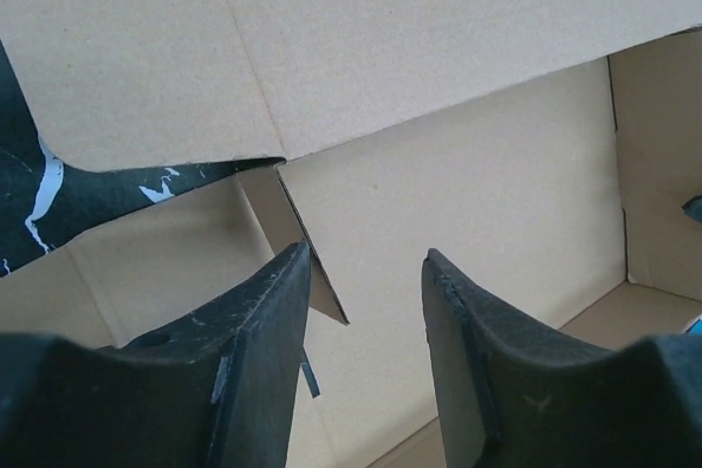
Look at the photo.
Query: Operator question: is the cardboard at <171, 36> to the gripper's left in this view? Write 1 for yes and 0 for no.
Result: 1
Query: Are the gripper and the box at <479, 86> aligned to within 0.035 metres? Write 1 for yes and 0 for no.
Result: 0
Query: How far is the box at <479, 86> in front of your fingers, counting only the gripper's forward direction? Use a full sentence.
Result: The fingertips would draw even with the box at <479, 86> after a forward move of 6.5 centimetres.
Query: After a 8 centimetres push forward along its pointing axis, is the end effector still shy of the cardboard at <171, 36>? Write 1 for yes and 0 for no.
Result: 0
